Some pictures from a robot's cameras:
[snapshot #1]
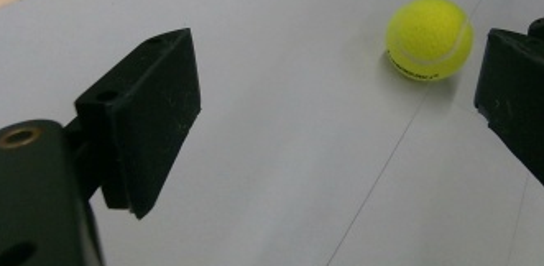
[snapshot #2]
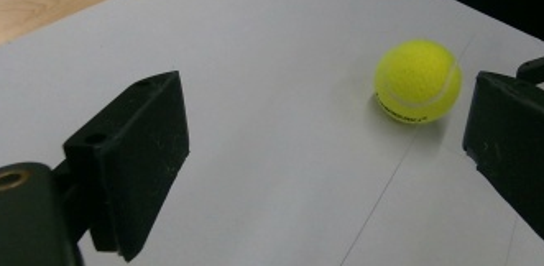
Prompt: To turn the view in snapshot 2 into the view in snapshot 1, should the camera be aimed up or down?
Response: down

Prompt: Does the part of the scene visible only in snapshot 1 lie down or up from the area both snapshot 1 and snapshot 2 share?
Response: down

